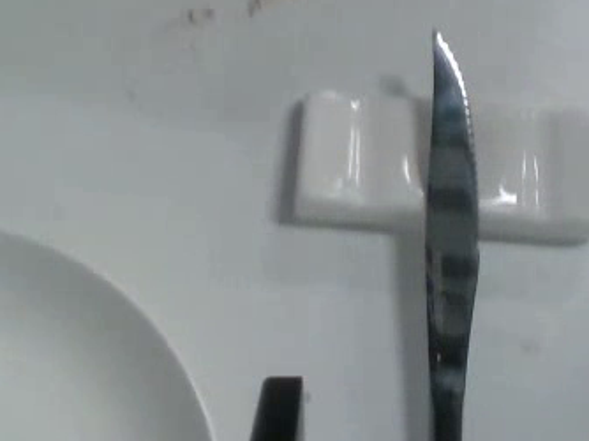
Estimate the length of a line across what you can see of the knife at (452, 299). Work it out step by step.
Physical span ≈ 1.4 cm
Edges: (427, 299), (473, 299)
Span in the image = 473 - 427 = 46 px
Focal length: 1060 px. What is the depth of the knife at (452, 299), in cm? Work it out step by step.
Depth = focal length × physical span / span in the image = 1060 × 1.4 / 46 = 32.3 cm
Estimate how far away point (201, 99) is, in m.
0.350
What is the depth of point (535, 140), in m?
0.344
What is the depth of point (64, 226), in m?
0.337
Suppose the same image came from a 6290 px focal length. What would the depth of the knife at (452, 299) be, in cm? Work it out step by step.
Depth = focal length × physical span / span in the image = 6290 × 1.4 / 46 = 191.4 cm
